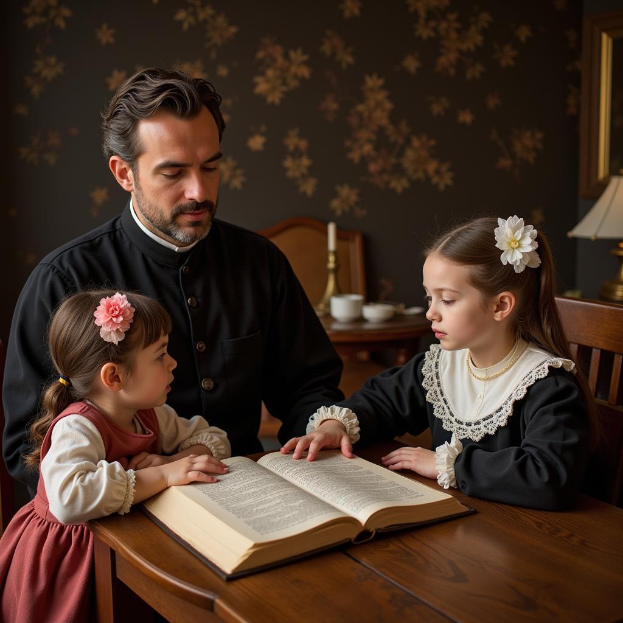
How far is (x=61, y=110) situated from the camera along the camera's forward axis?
348cm

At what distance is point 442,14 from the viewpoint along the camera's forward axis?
4215mm

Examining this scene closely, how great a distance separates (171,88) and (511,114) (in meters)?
3.13

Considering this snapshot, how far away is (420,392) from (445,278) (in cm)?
30

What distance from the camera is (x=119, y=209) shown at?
365 cm

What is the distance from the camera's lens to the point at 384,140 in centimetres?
421

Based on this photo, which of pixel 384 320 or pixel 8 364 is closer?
pixel 8 364

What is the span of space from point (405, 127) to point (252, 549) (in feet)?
11.5

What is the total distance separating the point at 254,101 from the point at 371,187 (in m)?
0.80

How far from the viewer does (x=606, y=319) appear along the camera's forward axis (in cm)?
166

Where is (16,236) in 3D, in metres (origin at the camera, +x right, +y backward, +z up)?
(-1.32, -3.46, 0.34)

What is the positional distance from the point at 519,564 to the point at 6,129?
9.91 ft

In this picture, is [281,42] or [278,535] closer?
[278,535]

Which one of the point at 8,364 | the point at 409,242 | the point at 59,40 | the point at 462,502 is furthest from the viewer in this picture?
the point at 409,242

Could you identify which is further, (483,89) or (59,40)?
(483,89)

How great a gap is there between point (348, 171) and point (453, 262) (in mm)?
2682

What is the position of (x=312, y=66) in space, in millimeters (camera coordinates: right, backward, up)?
(5, -3992, 1268)

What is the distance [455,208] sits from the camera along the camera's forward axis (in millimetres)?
4438

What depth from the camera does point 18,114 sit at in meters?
3.39

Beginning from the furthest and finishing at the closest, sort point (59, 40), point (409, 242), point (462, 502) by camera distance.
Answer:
point (409, 242) > point (59, 40) > point (462, 502)

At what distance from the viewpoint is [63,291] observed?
1766 mm

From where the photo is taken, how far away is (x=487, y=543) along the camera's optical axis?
1174 millimetres

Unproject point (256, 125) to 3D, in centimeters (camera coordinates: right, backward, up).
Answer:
(-28, -394, 95)
